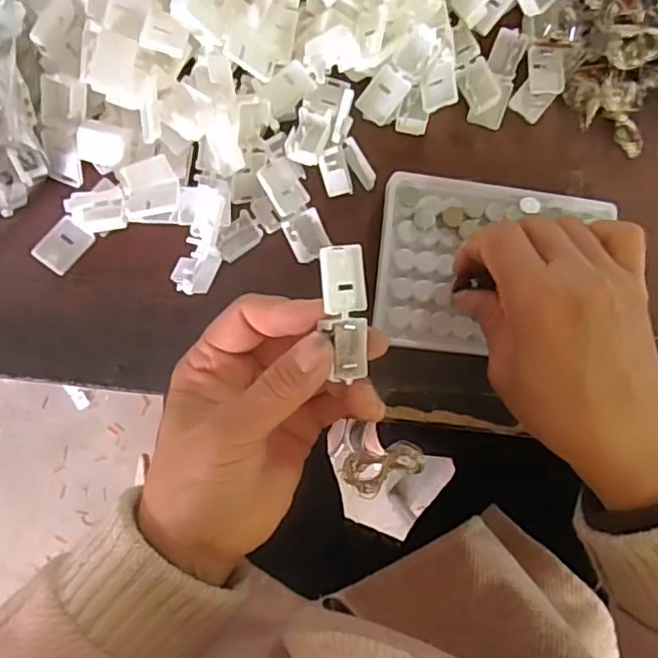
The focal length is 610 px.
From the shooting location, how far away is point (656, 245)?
36.5 centimetres

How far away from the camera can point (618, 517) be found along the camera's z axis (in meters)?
0.254

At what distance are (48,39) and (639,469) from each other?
0.323 meters

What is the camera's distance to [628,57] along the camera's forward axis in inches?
13.59

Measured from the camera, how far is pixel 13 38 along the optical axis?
28.3cm

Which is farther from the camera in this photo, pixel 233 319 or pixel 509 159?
pixel 509 159

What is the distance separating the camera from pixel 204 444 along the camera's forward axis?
250 mm

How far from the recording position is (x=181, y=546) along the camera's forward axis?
259mm

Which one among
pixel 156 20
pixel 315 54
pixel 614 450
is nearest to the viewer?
pixel 614 450

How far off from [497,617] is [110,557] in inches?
9.85

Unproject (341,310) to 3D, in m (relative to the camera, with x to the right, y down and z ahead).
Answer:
(0.005, -0.007, 0.249)

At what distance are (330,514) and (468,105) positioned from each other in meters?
0.391

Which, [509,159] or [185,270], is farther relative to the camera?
[509,159]

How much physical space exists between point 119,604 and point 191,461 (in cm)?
6.9

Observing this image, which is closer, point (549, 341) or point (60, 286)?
point (549, 341)

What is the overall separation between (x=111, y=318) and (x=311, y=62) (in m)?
0.172

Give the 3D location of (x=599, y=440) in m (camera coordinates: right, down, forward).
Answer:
(0.111, 0.046, 0.248)

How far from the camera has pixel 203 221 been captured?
1.032 feet

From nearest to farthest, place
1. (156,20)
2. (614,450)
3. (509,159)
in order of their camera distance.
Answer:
(614,450) → (156,20) → (509,159)

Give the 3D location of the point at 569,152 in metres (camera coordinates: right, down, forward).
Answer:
(0.144, -0.106, 0.365)

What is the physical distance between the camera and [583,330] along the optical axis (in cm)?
24.8

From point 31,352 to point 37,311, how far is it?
0.022 meters

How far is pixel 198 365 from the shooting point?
27.4 cm
